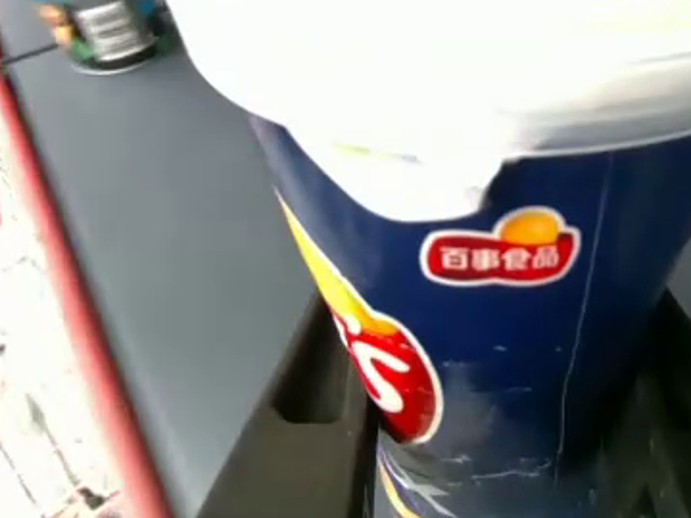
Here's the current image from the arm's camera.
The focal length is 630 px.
Camera distance of the spot at pixel (219,382)?
around 10.8 in
What distance is the spot at pixel (177,392) from the camera at?
around 10.8 in
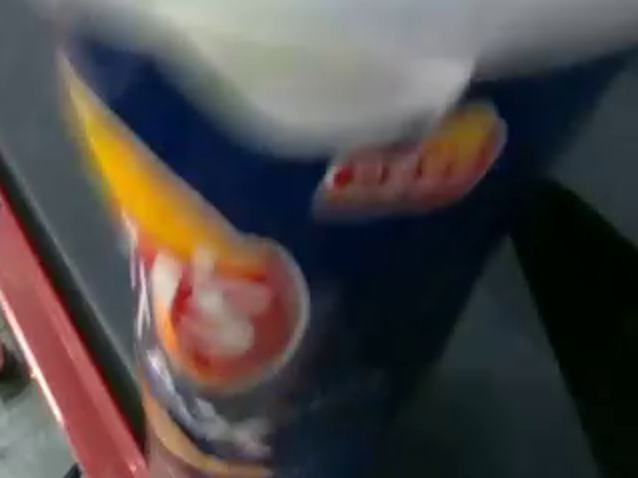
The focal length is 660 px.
Camera distance of the spot at pixel (123,381)?
around 9.0 in
What distance is the spot at pixel (507,287) from the camera at?
around 10.8 in
